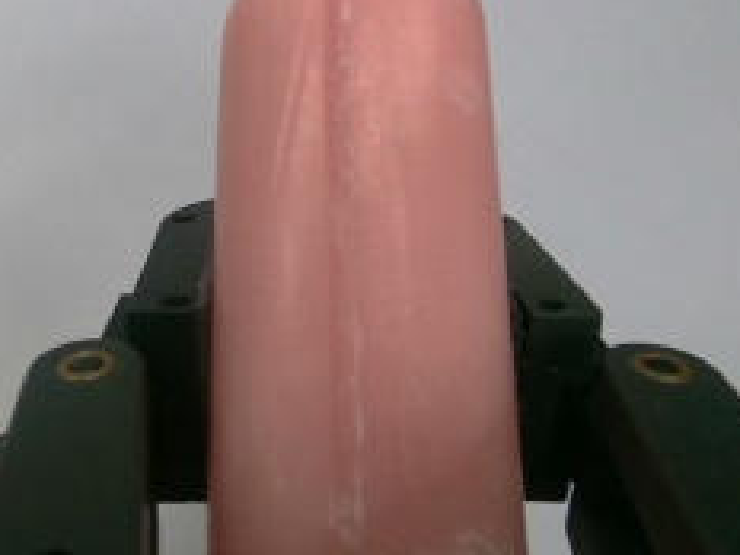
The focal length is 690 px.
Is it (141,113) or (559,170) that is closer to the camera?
(141,113)

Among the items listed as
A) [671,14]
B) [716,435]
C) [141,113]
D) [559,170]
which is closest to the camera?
[716,435]

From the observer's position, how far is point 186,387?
7.9 cm

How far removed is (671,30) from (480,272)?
222mm

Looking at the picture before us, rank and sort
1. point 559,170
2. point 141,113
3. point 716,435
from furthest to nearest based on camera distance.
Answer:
point 559,170 > point 141,113 > point 716,435

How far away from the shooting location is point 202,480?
0.272 ft

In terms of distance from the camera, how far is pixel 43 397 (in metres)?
0.067

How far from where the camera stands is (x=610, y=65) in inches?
9.78

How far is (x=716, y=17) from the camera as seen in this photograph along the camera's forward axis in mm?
267

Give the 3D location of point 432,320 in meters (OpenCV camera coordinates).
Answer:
(0.006, 0.005, 0.075)

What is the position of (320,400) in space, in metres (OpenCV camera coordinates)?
(-0.005, 0.013, 0.072)

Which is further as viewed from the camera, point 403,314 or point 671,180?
point 671,180

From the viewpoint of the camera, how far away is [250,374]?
7.4 centimetres

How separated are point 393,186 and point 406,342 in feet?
0.057

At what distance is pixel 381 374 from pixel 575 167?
177mm

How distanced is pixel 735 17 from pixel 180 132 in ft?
0.680

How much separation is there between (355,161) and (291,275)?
0.049 ft

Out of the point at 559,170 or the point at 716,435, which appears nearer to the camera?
the point at 716,435

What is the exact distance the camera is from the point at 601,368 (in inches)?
3.16

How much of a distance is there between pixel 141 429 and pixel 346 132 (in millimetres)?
39

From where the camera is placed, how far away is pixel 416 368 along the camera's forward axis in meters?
0.073

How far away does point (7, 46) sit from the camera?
20.5 centimetres

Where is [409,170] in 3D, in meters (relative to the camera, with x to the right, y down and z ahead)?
(0.004, -0.012, 0.079)
